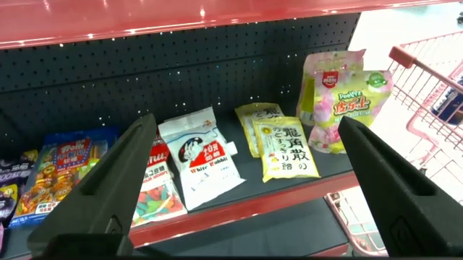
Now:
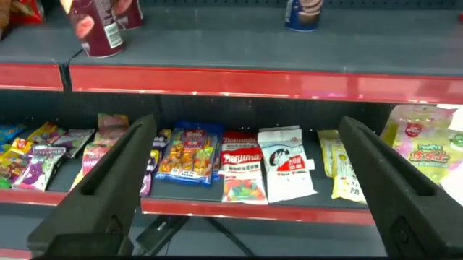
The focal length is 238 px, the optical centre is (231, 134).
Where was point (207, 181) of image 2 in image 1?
hidden
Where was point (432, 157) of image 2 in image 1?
[355, 105]
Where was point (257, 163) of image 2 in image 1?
[163, 164]
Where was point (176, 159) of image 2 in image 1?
[44, 190]
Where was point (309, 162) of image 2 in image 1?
[230, 146]
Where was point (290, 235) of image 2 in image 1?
[237, 235]
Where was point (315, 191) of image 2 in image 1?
[242, 180]
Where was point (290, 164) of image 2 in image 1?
[206, 154]
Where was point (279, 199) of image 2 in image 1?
[200, 203]
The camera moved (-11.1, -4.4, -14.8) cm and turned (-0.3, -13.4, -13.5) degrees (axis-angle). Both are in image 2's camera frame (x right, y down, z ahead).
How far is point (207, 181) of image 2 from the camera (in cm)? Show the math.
Match in image 1: hidden, so can't triangulate
Depth ≈ 66.1 cm
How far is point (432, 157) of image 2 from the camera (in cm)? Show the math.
Match in image 1: (355, 105)
Lens distortion: small
With the camera's turn undone = (355, 105) rotated by (0.3, 13.4, 13.5) degrees = (441, 141)
Shift in y = 141 - 157 = -16 px
Pixels from centre = 141 - 134 = 7 px
Depth = (focal length × move down - pixels from centre × move ahead) / shift = (238 × (-4.4) - 7 × (-14.8)) / (-16) = (-1047.2 - (-103.6)) / (-16) = -943.6 / (-16) = 59.0 cm
